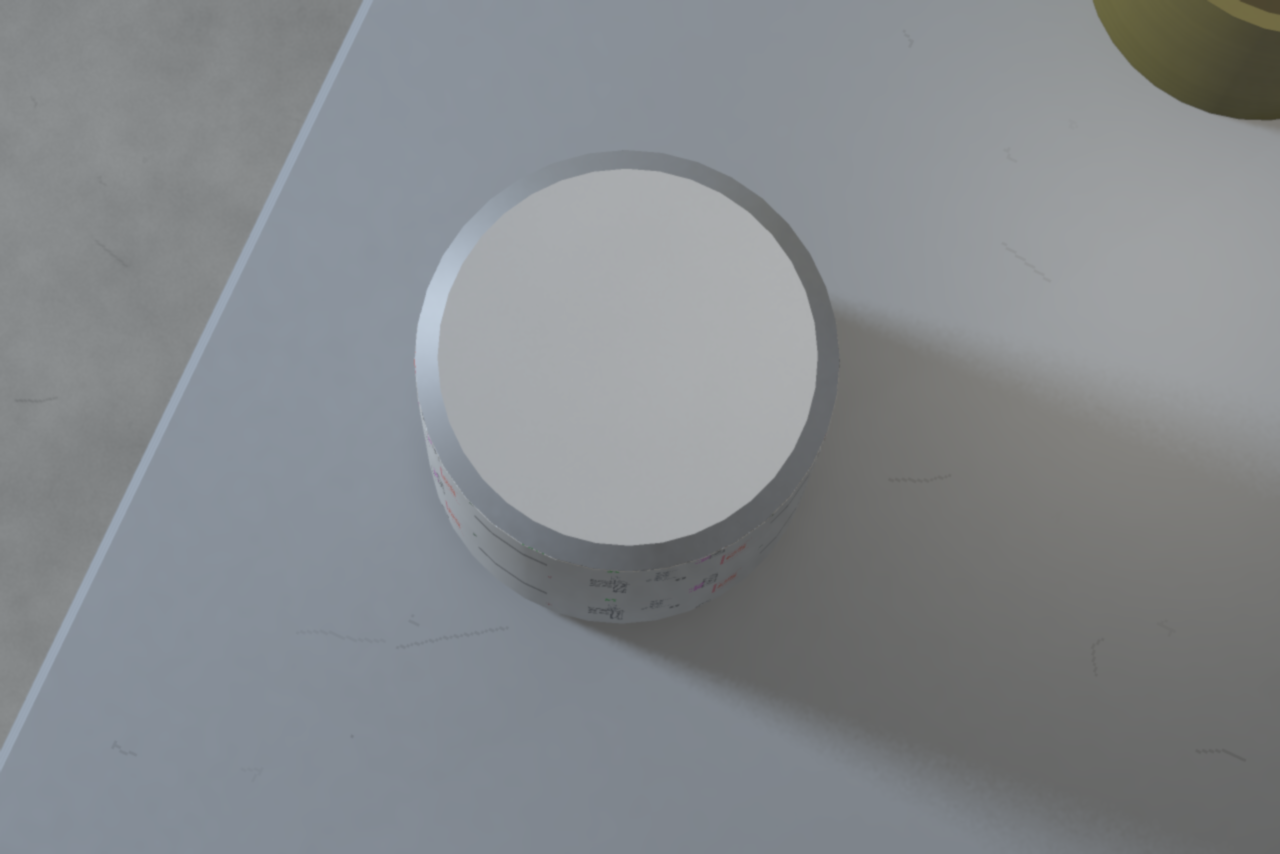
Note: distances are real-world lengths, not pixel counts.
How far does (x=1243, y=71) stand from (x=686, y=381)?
0.461ft

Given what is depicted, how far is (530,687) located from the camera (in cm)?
109.5

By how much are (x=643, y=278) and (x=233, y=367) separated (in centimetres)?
13.4

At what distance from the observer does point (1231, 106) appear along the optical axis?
1.10 meters

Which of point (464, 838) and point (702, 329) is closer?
point (702, 329)

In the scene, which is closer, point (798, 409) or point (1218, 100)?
point (798, 409)

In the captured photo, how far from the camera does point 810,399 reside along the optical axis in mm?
992

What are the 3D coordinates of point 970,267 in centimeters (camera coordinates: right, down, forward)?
(6.4, -3.1, 110.7)

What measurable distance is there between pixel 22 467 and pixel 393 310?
895 millimetres

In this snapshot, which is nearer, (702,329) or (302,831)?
(702,329)

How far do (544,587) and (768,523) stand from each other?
6.3 centimetres

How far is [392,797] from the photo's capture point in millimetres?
1092

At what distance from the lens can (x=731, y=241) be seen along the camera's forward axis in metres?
0.99

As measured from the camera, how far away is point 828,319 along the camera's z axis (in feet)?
3.27

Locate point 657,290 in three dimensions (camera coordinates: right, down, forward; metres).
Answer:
(0.003, -0.024, 0.994)

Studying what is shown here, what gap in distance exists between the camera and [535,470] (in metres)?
0.99

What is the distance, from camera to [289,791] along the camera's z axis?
1.09m
